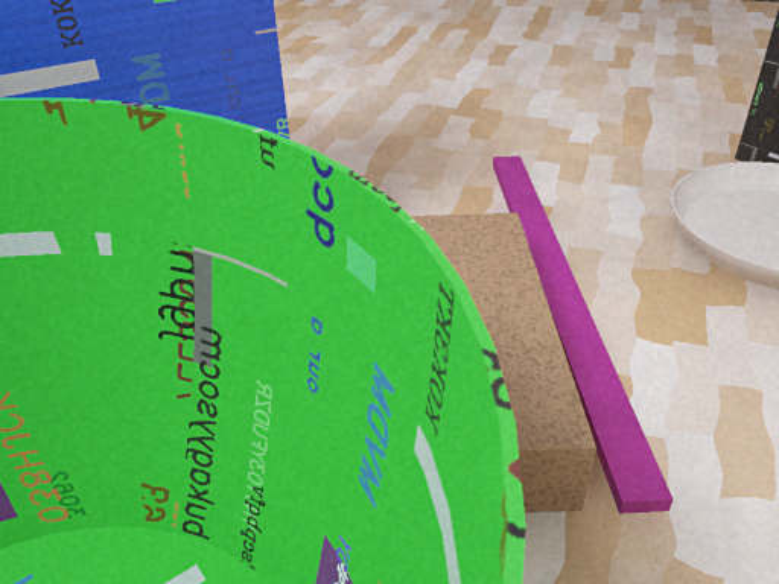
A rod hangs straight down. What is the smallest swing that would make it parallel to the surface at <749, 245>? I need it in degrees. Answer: roughly 90°
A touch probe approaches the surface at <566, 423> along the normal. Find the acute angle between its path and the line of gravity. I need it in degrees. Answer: roughly 0°
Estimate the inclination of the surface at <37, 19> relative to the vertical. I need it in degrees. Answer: roughly 0°
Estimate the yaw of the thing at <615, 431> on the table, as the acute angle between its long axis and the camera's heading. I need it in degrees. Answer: roughly 2°
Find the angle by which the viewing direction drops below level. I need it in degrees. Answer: roughly 37°
